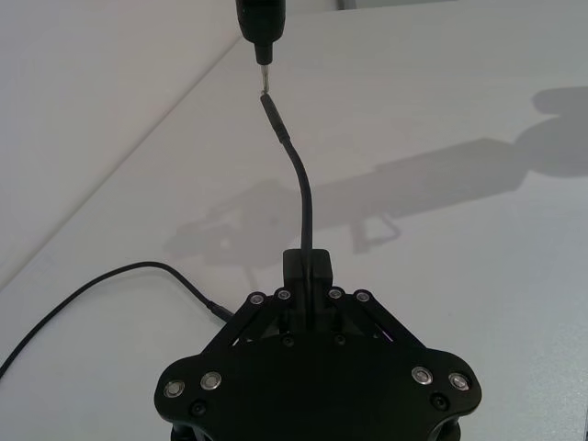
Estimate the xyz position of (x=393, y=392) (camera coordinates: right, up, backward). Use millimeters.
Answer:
(27, -45, -95)

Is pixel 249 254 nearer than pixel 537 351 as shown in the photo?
No

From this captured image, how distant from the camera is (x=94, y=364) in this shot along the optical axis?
0.268 meters

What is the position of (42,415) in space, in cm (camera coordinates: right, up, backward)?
(-17.5, -13.5, -25.0)

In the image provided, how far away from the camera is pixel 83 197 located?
45.2 centimetres

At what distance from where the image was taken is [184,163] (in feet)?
1.372

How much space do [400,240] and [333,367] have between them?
0.690ft

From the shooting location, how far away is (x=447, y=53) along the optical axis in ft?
1.684

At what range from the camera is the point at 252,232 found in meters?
0.326

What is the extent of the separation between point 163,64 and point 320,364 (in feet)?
1.790

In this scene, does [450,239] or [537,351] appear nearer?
[537,351]

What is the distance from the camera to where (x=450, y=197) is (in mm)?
322

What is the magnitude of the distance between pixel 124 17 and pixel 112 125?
0.458 feet

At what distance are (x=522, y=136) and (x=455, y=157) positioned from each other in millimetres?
77

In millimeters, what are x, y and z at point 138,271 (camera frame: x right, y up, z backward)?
(-138, -44, -321)

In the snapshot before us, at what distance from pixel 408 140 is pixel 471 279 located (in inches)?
7.05

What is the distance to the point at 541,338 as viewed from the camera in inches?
9.06

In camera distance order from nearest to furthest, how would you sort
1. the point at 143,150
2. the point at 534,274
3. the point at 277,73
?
the point at 534,274 < the point at 143,150 < the point at 277,73

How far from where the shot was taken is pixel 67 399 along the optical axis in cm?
25.4

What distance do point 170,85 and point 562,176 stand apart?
20.24 inches

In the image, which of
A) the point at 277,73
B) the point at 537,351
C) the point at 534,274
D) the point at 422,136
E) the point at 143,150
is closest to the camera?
the point at 537,351

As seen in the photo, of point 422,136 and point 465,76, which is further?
point 465,76

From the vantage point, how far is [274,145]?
0.414 metres
